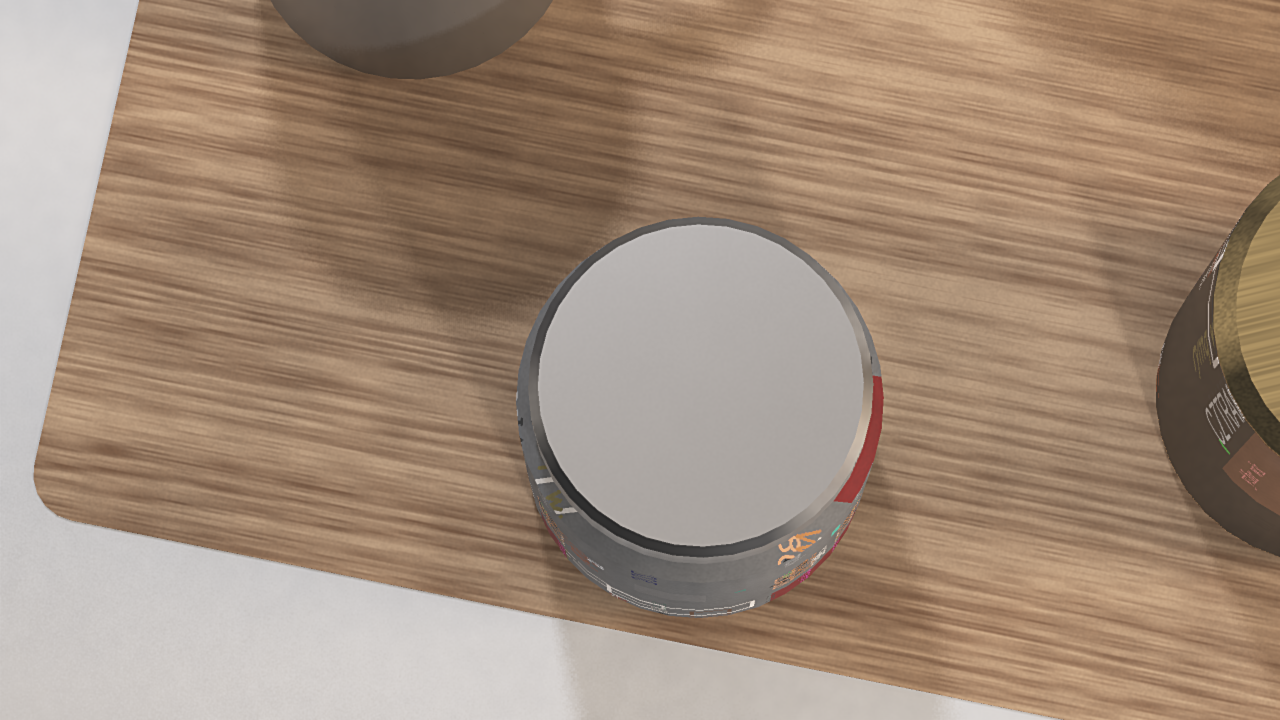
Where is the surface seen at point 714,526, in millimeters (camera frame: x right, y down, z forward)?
(15, 33, 873)

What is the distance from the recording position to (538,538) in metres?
0.968

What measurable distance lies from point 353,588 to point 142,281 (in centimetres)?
8.3

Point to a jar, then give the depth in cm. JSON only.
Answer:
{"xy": [699, 416], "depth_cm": 87.7}

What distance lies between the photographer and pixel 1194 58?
0.985 m

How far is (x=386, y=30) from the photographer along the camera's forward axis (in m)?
0.940

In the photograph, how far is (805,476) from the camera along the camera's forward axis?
87.5 centimetres

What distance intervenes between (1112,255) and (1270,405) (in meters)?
0.123

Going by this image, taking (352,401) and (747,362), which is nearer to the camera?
(747,362)

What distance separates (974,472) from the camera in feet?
3.182

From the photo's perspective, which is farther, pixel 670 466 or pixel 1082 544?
pixel 1082 544

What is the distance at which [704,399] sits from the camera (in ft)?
2.879

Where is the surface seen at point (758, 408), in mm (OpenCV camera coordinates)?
(24, 10, 877)

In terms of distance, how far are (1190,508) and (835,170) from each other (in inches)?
4.27

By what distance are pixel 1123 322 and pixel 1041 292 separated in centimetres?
1.9

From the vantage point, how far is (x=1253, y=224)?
868 mm

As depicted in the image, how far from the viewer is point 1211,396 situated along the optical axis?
0.887 metres
